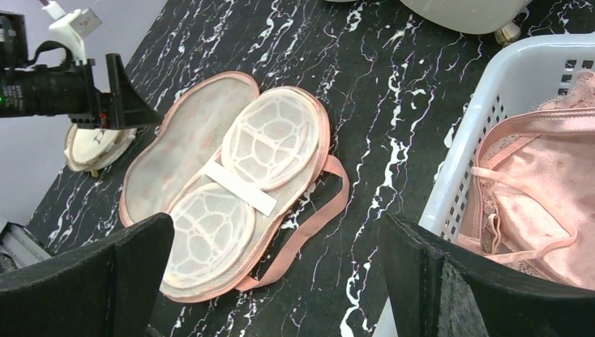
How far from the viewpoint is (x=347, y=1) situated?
1.800 ft

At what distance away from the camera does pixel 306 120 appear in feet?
1.538

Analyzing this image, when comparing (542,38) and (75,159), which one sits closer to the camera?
(542,38)

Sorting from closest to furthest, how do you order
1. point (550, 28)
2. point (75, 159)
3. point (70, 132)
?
point (550, 28) < point (75, 159) < point (70, 132)

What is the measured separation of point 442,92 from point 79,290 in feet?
1.380

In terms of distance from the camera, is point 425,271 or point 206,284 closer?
point 425,271

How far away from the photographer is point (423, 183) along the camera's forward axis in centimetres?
37.7

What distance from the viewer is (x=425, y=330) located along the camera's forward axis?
10.0cm

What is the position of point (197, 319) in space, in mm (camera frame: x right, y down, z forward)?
(-124, 188, 428)

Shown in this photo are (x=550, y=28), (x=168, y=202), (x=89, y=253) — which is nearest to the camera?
(x=89, y=253)

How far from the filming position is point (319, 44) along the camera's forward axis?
0.553 meters

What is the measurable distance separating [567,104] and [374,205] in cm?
19.9

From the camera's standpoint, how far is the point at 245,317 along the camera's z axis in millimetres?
400

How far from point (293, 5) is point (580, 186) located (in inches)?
21.15

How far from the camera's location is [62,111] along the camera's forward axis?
1.481 ft

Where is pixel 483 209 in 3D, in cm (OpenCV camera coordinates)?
(13.8, 3.0, 25.9)

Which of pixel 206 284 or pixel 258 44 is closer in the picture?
pixel 206 284

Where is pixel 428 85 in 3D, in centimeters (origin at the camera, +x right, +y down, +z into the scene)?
(15.9, -10.1, 43.0)

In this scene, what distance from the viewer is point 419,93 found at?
430mm

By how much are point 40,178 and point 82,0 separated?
0.402m

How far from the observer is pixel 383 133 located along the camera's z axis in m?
0.429

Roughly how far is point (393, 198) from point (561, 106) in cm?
17.7

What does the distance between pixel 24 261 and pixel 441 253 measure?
817mm
